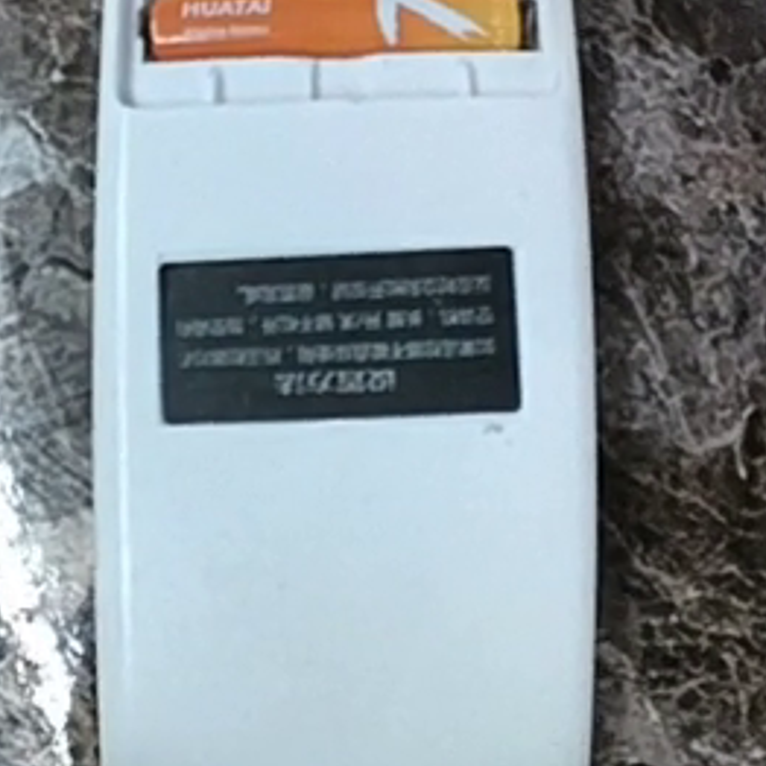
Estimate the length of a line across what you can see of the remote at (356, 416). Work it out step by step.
Physical span ≈ 5.2 cm
Edge pixels: (95, 416), (594, 416)
Apparent span = 594 − 95 = 499 px
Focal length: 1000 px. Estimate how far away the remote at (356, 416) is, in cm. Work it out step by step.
Distance from the camera = focal length × physical span ÷ apparent span = 1000 × 5.2 ÷ 499 = 10.4 cm
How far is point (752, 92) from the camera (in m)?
0.118
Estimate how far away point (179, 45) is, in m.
0.110
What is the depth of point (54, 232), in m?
0.126
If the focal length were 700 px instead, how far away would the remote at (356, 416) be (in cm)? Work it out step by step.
Distance from the camera = focal length × physical span ÷ apparent span = 700 × 5.2 ÷ 499 = 7.3 cm
